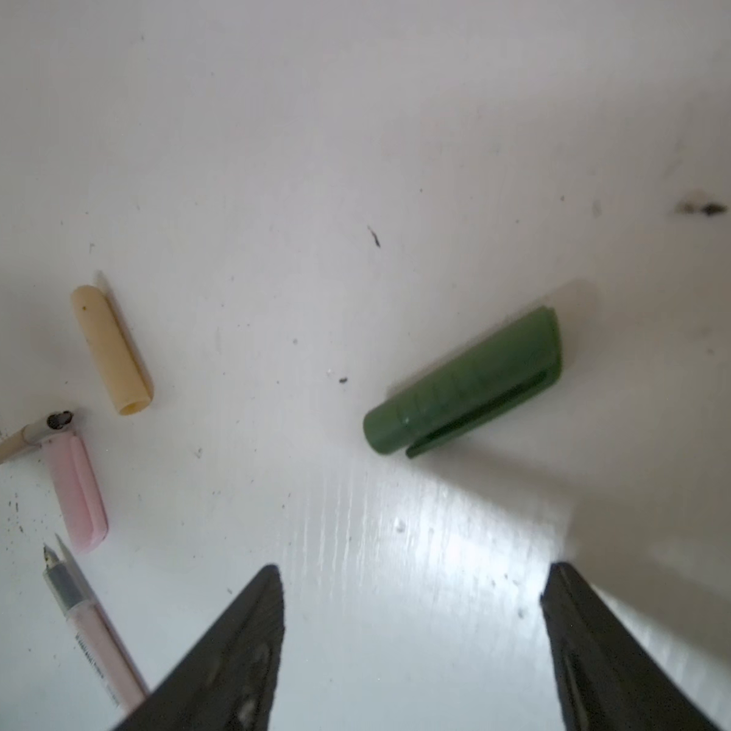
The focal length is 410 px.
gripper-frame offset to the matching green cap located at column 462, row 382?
Right 13 mm, up 35 mm and forward 27 mm
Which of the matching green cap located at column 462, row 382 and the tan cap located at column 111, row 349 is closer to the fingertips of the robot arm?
The matching green cap
